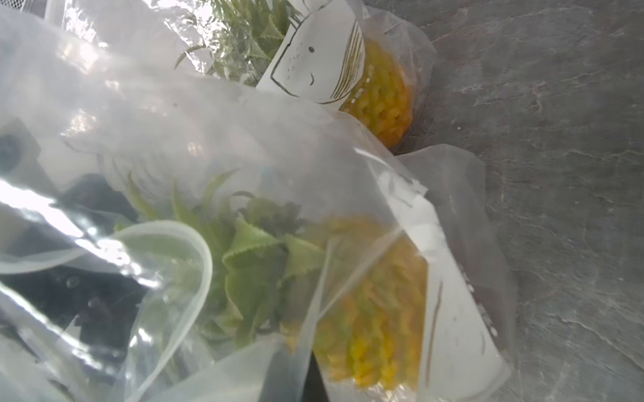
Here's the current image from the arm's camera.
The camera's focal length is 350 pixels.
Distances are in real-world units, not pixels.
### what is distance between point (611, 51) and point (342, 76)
7.0 inches

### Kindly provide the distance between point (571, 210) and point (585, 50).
4.2 inches

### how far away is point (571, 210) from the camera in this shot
9.3 inches

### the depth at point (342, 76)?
9.7 inches

